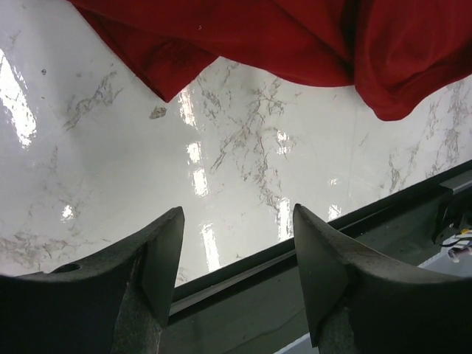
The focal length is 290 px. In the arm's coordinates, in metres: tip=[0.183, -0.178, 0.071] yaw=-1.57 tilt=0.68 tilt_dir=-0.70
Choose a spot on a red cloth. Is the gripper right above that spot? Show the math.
Red cloth: at (397, 49)
Spot straight below the gripper: (195, 175)
Gap right in the picture ≈ 0.136 m
Gap up in the picture ≈ 0.081 m
Picture right, in the arm's axes = (cos(yaw), sin(yaw)) = (cos(-1.57), sin(-1.57)) = (0.001, -1.000)
Picture up, in the arm's axes = (-sin(yaw), cos(yaw)) = (1.000, 0.001)
Move = gap right × picture right + gap up × picture up = 0.136 × (0.001, -1.000) + 0.081 × (1.000, 0.001) = (0.081, -0.136) m
Target = tip + move = (0.183, -0.178) + (0.081, -0.136) = (0.264, -0.314) m
Distance to move = √(0.081² + (-0.136)²) = 0.158 m
Lined up (within 0.02 m)? 0.158 ≥ 0.02, so no
